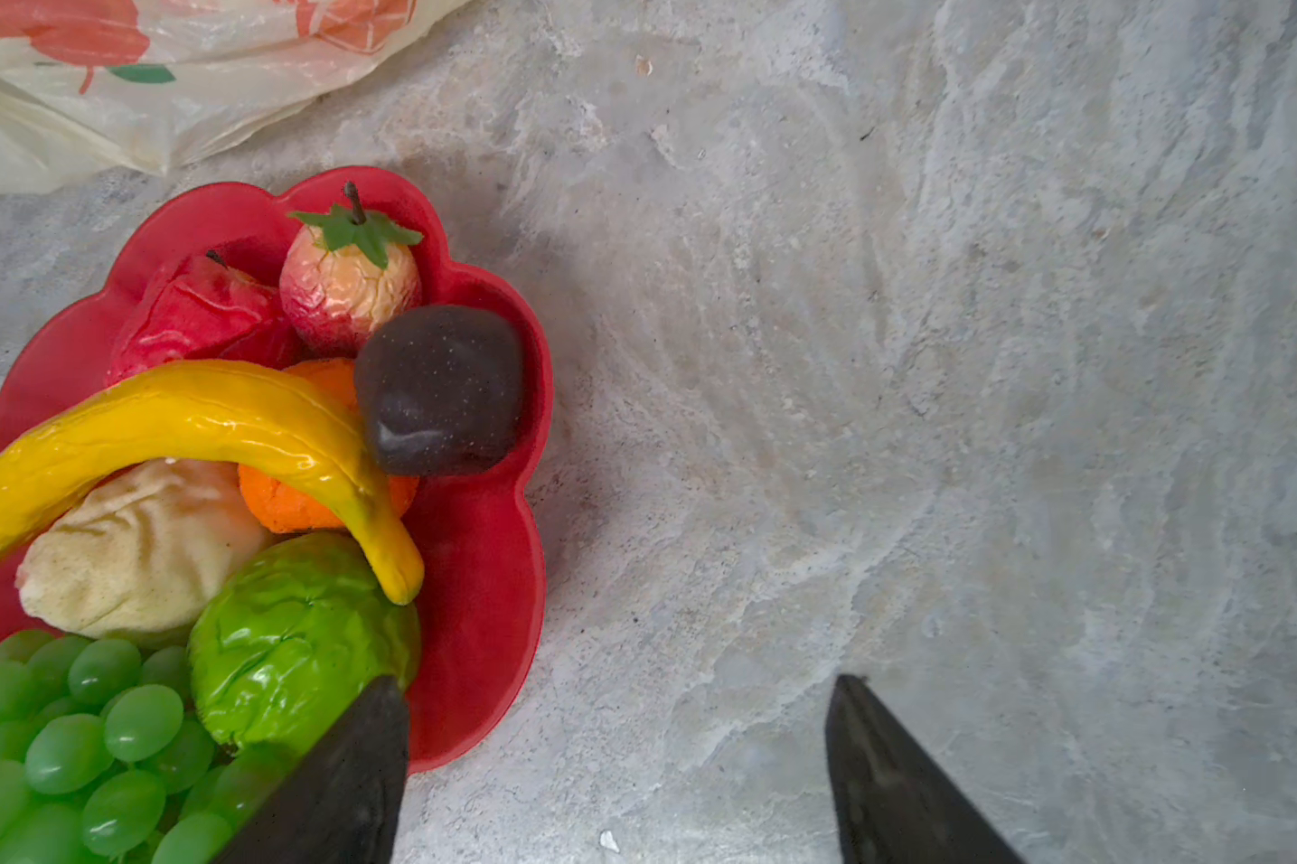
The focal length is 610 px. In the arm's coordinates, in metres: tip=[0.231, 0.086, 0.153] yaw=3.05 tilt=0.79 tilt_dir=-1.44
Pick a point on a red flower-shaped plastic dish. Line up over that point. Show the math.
Red flower-shaped plastic dish: pixel (470, 519)
Where the gripper would land: (702, 615)
Offset right in the image ≈ -0.092 m
Offset up in the image ≈ 0.034 m
Image right, in the arm's axes = (cos(yaw), sin(yaw)) = (cos(3.05), sin(3.05)) = (-0.996, 0.091)
Image up, in the arm's axes = (-sin(yaw), cos(yaw)) = (-0.091, -0.996)
Move = offset right · image right + offset up · image up = -0.092 · (-0.996, 0.091) + 0.034 · (-0.091, -0.996) = (0.089, -0.042) m
Goal = tip + move = (0.231, 0.086) + (0.089, -0.042) = (0.320, 0.044) m
Length of the move = √(0.089² + (-0.042)²) = 0.098 m
Lined up to begin with (within 0.02 m)? 0.098 ≥ 0.02, so no
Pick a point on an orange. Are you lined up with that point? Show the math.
Orange: pixel (283, 508)
Where the gripper would land: (702, 615)
Offset right in the image ≈ -0.148 m
Offset up in the image ≈ 0.036 m
Image right, in the arm's axes = (cos(yaw), sin(yaw)) = (cos(3.05), sin(3.05)) = (-0.996, 0.091)
Image up, in the arm's axes = (-sin(yaw), cos(yaw)) = (-0.091, -0.996)
Move = offset right · image right + offset up · image up = -0.148 · (-0.996, 0.091) + 0.036 · (-0.091, -0.996) = (0.144, -0.049) m
Goal = tip + move = (0.231, 0.086) + (0.144, -0.049) = (0.375, 0.037) m
Length of the move = √(0.144² + (-0.049)²) = 0.152 m
Lined up (within 0.02 m)? 0.152 ≥ 0.02, so no
